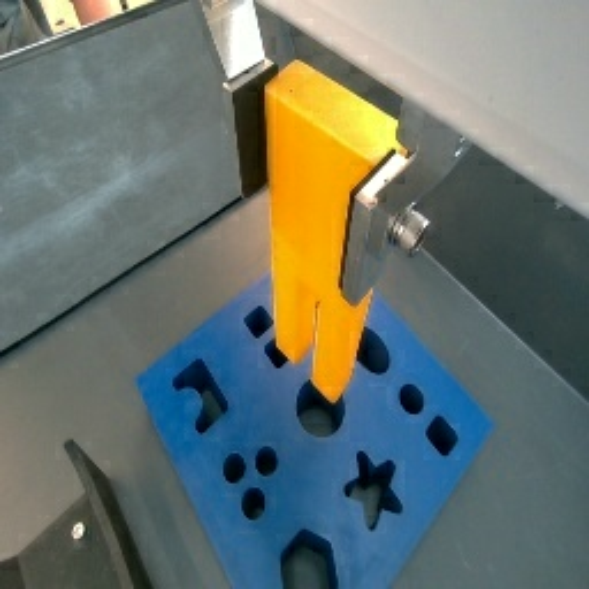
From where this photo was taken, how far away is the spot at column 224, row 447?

0.297m.

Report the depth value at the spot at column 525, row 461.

0.345m.

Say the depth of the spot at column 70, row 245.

0.411m.

